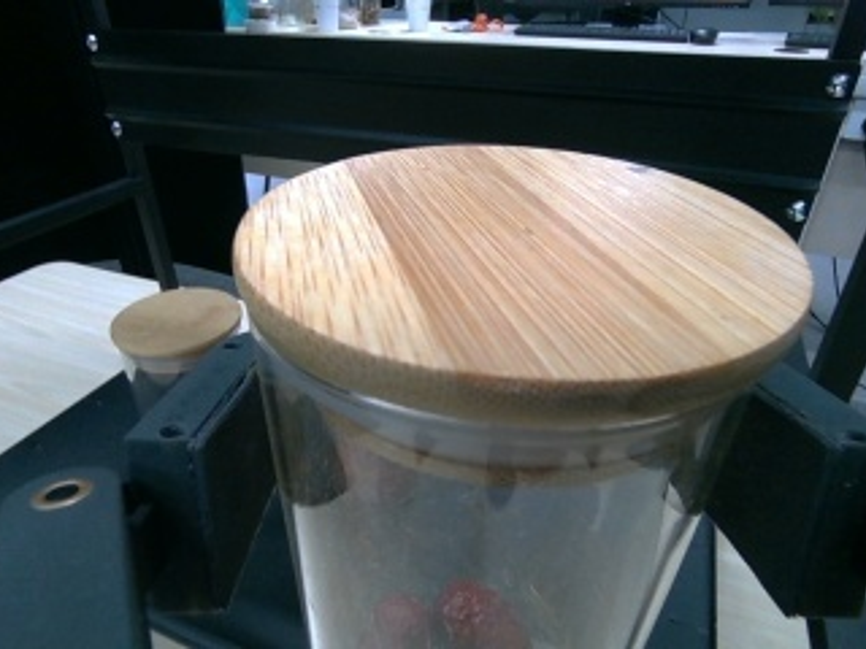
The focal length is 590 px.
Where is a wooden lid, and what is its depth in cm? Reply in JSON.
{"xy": [485, 282], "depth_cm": 5.5}
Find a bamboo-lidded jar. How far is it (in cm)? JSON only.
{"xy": [523, 304], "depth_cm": 5.2}
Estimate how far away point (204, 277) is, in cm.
187.8
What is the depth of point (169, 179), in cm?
151.2
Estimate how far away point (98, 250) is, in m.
1.58
